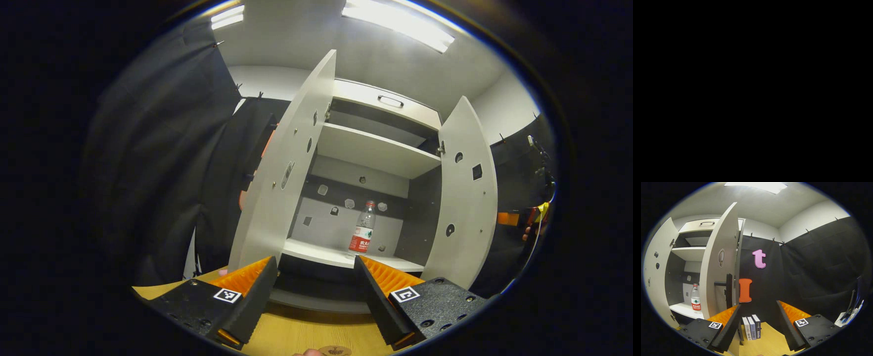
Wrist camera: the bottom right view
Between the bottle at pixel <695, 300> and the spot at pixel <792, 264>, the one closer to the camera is the bottle at pixel <695, 300>.
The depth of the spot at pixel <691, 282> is 523 mm.
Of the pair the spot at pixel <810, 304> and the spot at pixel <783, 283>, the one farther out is the spot at pixel <783, 283>.
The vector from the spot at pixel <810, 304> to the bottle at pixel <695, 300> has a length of 1157 mm.
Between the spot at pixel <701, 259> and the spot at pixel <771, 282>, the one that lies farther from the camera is the spot at pixel <771, 282>.
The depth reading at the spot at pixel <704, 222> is 378 mm.
